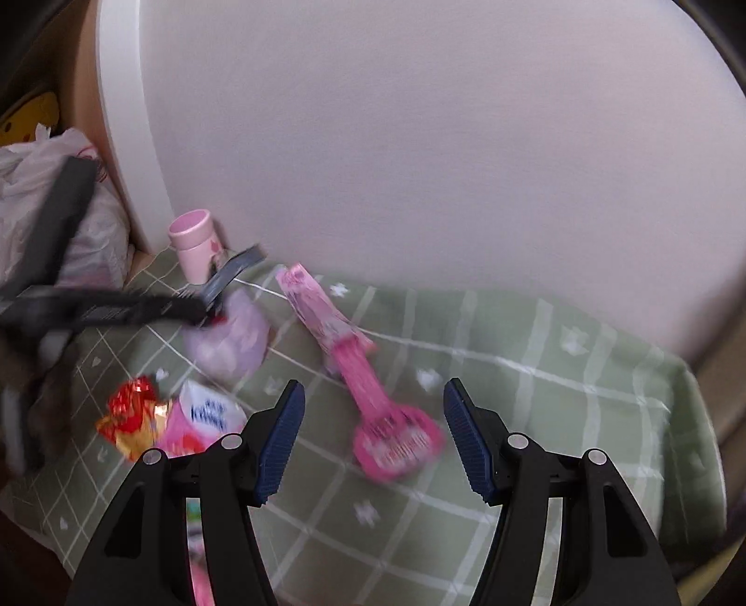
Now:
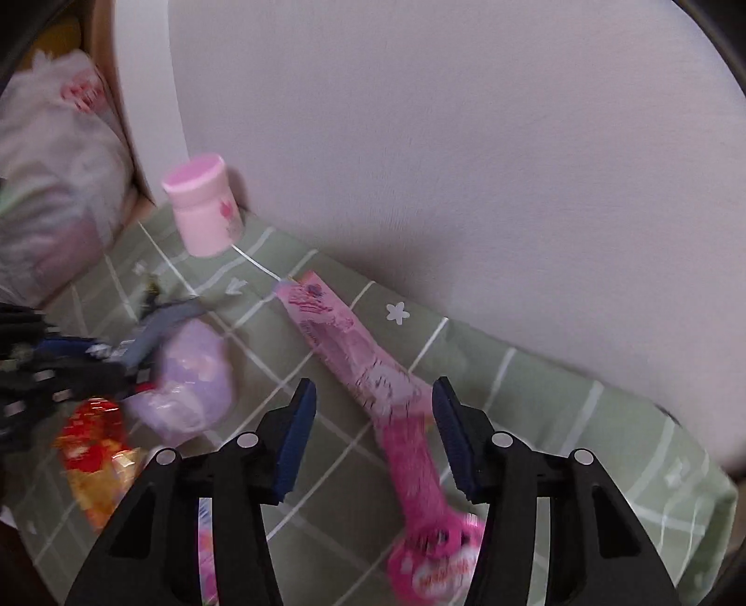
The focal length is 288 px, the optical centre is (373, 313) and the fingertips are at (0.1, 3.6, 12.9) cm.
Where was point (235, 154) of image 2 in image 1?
[216, 208]
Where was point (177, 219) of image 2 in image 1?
[179, 256]
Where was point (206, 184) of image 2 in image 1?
[199, 228]
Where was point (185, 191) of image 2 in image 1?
[184, 234]
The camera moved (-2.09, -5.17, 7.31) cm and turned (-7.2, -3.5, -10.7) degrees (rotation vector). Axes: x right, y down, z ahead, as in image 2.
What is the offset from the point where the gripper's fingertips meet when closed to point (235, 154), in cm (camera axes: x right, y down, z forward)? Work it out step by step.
Same point in image 1: (216, 208)
Lens distortion: too large to triangulate
Estimated depth ~ 18.2 cm
Right of the camera ~ -10.9 cm
Down from the camera ~ -12.5 cm
From the fingertips = (right, down, depth) - fingertips = (-10.9, -12.5, 18.2) - (0.1, 3.6, 12.9) = (-11.0, -16.1, 5.3) cm
Between the fingers? no
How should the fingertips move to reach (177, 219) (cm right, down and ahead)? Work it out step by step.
Same point in image 1: (179, 256)
Lens distortion: too large to triangulate
Estimated depth ~ 17.3 cm
Right of the camera ~ -14.9 cm
Down from the camera ~ -7.2 cm
From the fingertips = (right, down, depth) - fingertips = (-14.9, -7.2, 17.3) - (0.1, 3.6, 12.9) = (-15.0, -10.8, 4.4) cm
Between the fingers? no
